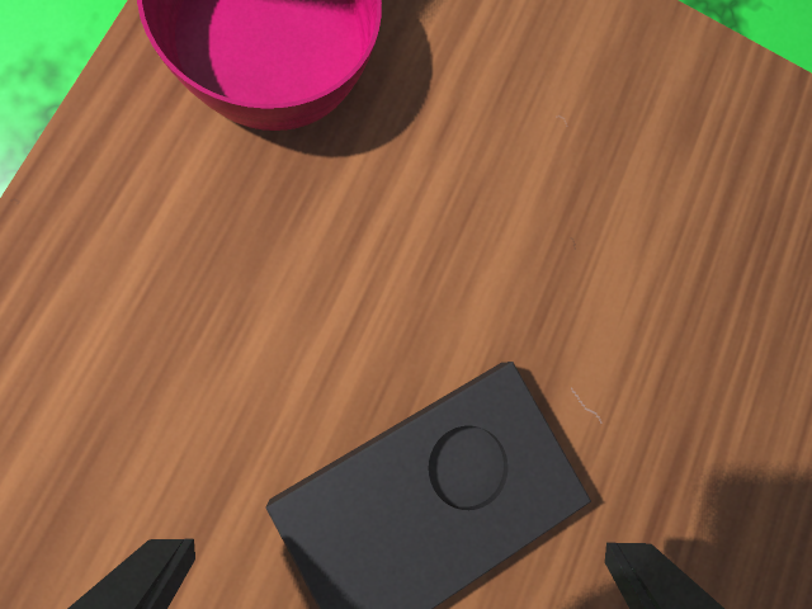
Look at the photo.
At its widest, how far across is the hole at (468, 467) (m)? 0.020
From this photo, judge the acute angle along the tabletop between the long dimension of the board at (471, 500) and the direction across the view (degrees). 29
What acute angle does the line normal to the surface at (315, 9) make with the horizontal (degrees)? 90
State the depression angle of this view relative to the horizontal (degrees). 78
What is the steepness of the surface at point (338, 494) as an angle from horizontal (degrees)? 0
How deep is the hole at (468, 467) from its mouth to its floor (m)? 0.003
